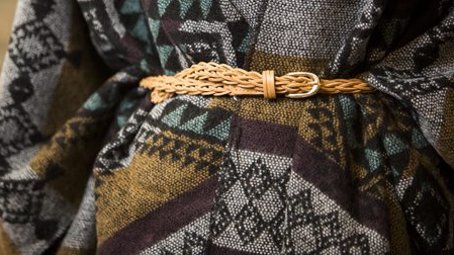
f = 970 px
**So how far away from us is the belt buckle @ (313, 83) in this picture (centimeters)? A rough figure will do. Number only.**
100

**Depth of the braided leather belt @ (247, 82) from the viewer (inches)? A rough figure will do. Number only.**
40

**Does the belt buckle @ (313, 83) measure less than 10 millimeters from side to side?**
no

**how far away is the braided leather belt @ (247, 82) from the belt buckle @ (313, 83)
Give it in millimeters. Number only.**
70

